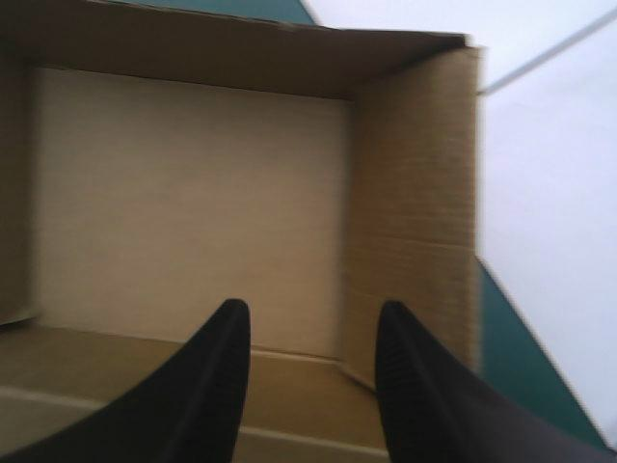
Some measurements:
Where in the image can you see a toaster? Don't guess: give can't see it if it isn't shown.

can't see it

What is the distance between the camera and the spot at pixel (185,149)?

0.328 meters

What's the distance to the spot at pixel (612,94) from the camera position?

0.344 meters

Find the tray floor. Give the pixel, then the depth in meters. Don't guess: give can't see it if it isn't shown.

(193,193), 0.326 meters

